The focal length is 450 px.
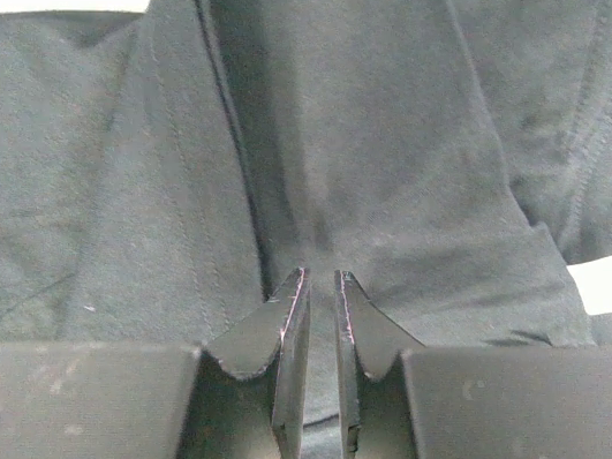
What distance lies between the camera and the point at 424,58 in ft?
0.415

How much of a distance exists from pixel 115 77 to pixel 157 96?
0.049 ft

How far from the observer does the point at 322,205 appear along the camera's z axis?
15.3 centimetres

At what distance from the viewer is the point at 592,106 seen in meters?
0.134

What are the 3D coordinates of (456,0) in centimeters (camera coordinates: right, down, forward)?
(4.2, -6.4, 12.3)

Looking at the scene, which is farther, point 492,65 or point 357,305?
point 492,65

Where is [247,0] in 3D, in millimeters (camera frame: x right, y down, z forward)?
(-16, -63, 124)

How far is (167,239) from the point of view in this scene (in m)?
0.154

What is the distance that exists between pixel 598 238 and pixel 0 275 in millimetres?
222

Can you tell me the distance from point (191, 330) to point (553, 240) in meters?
0.138

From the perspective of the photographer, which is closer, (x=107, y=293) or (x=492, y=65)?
(x=492, y=65)

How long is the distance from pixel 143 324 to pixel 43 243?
1.78 inches

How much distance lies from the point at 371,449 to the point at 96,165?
12.7 cm

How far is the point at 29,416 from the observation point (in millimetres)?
33

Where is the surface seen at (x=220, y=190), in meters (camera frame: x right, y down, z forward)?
(-0.027, -0.013, 0.147)

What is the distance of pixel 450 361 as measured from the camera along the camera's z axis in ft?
0.111

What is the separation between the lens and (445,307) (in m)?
0.168

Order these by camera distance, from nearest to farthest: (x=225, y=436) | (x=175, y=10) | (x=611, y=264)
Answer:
(x=225, y=436) < (x=175, y=10) < (x=611, y=264)

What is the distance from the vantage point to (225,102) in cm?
13.5

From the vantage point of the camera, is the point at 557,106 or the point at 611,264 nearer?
the point at 557,106

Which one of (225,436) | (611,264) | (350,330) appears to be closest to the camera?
(225,436)

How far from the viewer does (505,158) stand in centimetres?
14.0

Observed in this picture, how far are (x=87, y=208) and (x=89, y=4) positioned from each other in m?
0.064
